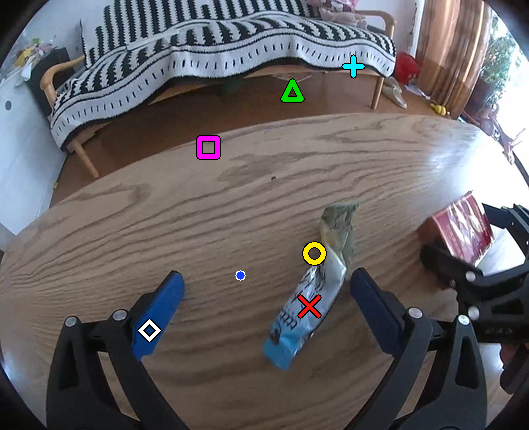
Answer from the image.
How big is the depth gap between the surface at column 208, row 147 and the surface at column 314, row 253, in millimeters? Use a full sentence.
Along the optical axis, the surface at column 208, row 147 is offset behind the surface at column 314, row 253 by 49 mm.

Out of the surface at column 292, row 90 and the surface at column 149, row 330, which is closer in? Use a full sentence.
Between the surface at column 149, row 330 and the surface at column 292, row 90, the nearer to the camera turns out to be the surface at column 149, row 330.

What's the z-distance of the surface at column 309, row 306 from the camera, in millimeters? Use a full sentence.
The estimated depth of the surface at column 309, row 306 from the camera is 89 mm.

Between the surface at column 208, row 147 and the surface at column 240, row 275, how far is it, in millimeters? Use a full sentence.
The distance of the surface at column 240, row 275 from the surface at column 208, row 147 is about 117 mm.

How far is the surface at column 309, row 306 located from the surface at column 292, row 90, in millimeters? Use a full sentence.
As the crow flies, the surface at column 309, row 306 to the surface at column 292, row 90 is 1367 mm.

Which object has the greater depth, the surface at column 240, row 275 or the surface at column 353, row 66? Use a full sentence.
Ranking the surface at column 240, row 275 and the surface at column 353, row 66 by depth, the farther comes out as the surface at column 353, row 66.

